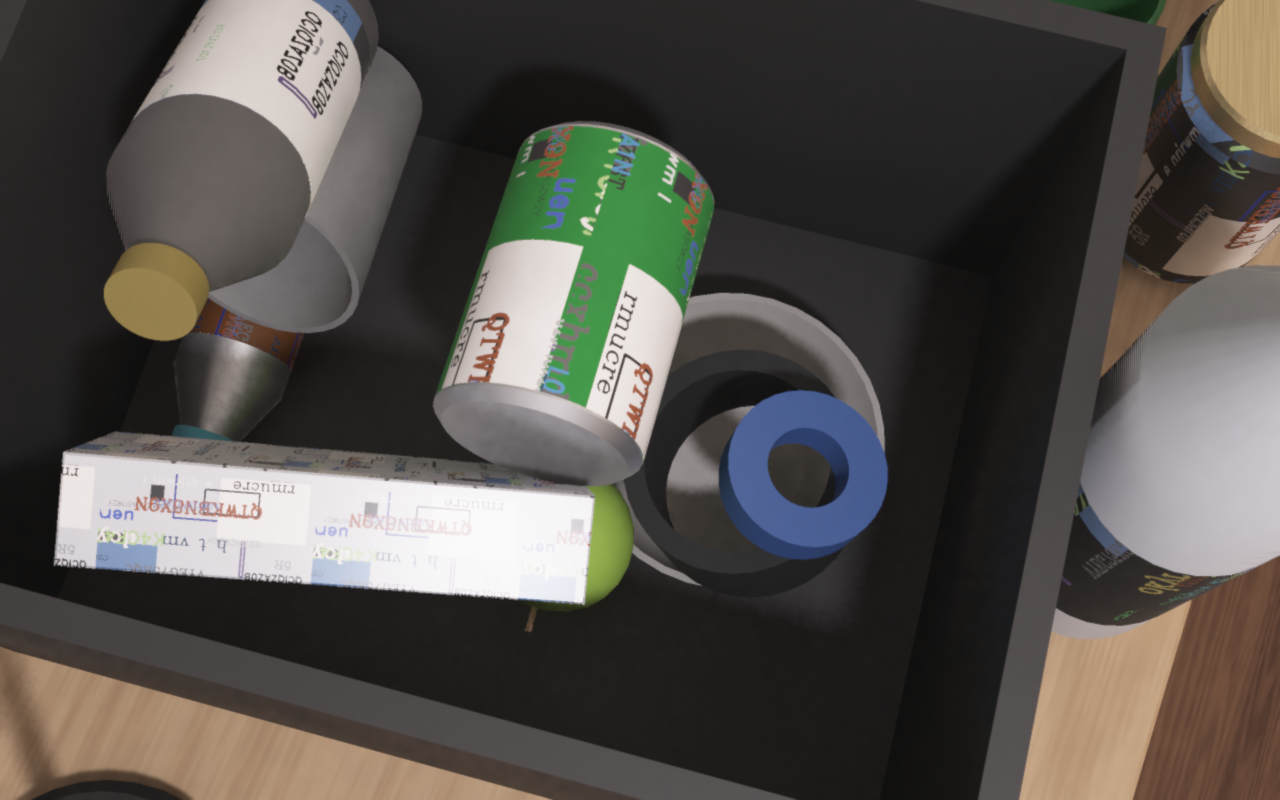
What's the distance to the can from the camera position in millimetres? It's about 519 millimetres away.
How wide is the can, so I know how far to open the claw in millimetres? Probably around 72 millimetres.
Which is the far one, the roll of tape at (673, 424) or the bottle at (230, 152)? The roll of tape sits farther back.
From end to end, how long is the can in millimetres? It measures roughly 126 millimetres.
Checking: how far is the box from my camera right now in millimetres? Looks like 526 millimetres.
